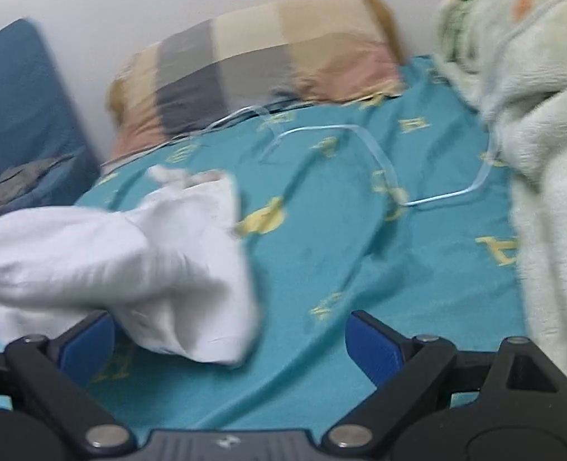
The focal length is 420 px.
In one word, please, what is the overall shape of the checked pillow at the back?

Rectangular

What is the depth value of the white garment at pixel (123, 257)?

About 26.8 cm

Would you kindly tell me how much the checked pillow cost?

Can't tell from the photo.

Is the spot at (221, 114) nearer than 60 cm to the camera or not?

No

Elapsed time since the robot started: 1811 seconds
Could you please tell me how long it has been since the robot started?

1811 seconds

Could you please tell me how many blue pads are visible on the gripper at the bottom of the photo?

There are two blue pads on the gripper.

